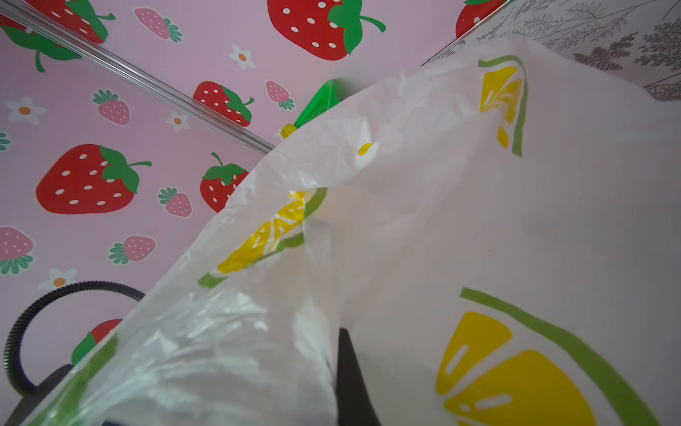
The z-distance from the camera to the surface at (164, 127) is 71.9 centimeters.
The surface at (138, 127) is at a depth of 68.4 centimeters.
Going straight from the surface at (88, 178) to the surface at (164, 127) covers 22.1 centimeters.
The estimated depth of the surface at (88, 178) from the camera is 60.8 centimeters.
